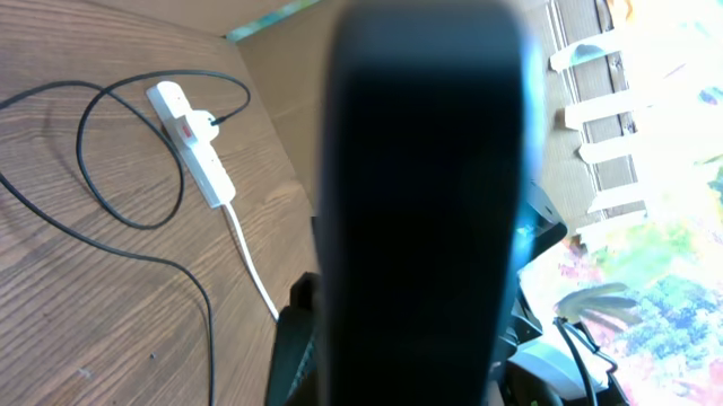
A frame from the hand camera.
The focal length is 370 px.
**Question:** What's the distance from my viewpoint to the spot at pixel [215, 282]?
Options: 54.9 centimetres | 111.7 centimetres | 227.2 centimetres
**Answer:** 54.9 centimetres

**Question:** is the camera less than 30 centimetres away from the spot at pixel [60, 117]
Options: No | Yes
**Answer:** No

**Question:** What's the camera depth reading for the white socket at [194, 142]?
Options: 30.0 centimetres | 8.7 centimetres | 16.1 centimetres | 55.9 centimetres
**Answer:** 55.9 centimetres

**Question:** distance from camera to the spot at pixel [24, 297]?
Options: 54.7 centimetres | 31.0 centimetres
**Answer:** 31.0 centimetres

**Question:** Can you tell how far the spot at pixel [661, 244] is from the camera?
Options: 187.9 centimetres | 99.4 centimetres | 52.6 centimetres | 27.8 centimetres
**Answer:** 99.4 centimetres

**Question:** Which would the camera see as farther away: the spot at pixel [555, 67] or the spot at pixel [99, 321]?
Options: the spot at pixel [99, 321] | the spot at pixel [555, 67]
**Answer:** the spot at pixel [555, 67]

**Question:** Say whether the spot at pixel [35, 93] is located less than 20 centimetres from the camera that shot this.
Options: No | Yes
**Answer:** No

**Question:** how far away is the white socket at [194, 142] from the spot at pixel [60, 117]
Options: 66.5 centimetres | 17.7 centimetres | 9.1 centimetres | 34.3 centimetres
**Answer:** 17.7 centimetres

